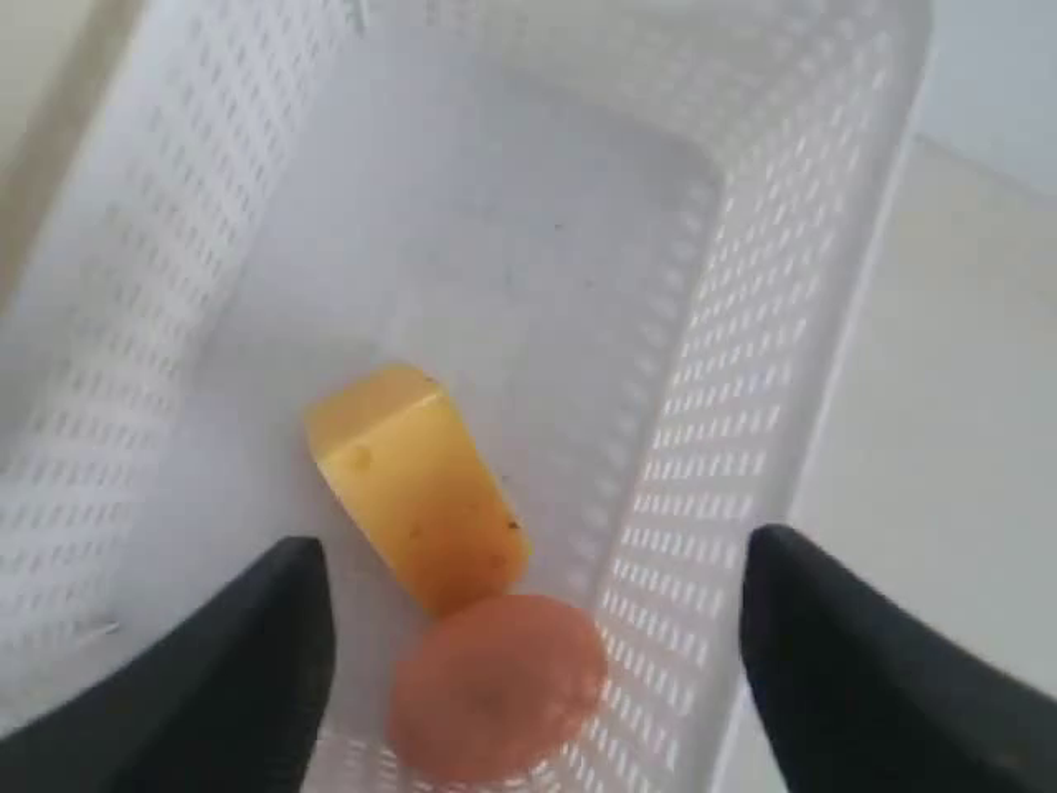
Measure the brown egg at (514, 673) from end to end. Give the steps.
True size ≈ 5.5 cm
Endpoints: (398, 757), (592, 619)
Apparent size = √((592 − 398)² + (757 − 619)²) = 238 px
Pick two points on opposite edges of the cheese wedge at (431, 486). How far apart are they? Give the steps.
True size ≈ 3.3 cm
Endpoints: (358, 526), (481, 459)
Apparent size = √((481 − 358)² + (526 − 459)²) = 140 px
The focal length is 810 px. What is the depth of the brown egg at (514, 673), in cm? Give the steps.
Depth = focal length × true size / apparent size = 810 × 5.5 / 238 = 18.7 cm
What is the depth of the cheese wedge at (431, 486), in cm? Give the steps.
Depth = focal length × true size / apparent size = 810 × 3.3 / 140 = 19.1 cm
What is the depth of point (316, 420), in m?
0.210
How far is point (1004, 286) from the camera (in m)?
0.268
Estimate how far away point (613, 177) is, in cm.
25.0
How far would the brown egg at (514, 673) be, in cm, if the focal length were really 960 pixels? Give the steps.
Depth = focal length × true size / apparent size = 960 × 5.5 / 238 = 22.2 cm
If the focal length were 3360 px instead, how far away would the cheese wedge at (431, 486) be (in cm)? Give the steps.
Depth = focal length × true size / apparent size = 3360 × 3.3 / 140 = 79.2 cm
